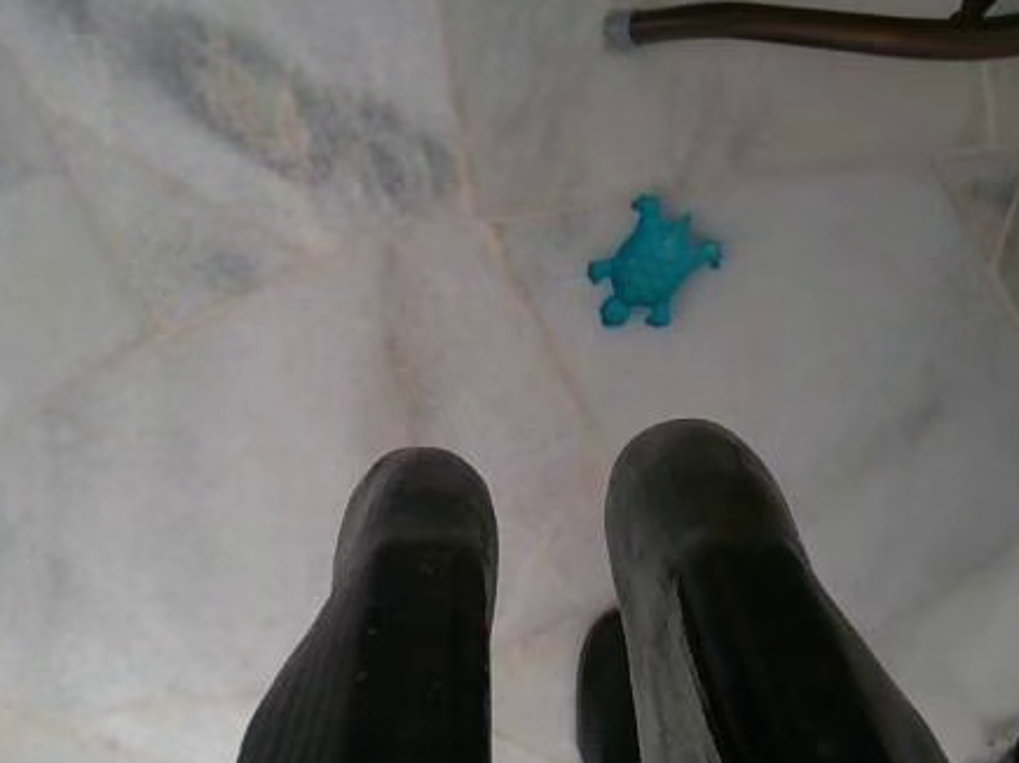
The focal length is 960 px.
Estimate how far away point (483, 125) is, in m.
0.68
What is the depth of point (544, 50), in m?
0.68
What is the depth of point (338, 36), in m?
0.70
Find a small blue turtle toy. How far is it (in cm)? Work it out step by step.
Location: (659, 253)
Edges: (602, 318), (690, 218)
Size in pixels = sqrt((690 - 602)**2 + (318 - 218)**2) = 133 px
Actual size ~ 9.3 cm
Depth = focal length * actual size / size in pixels = 960 * 9.3 / 133 = 67.1 cm
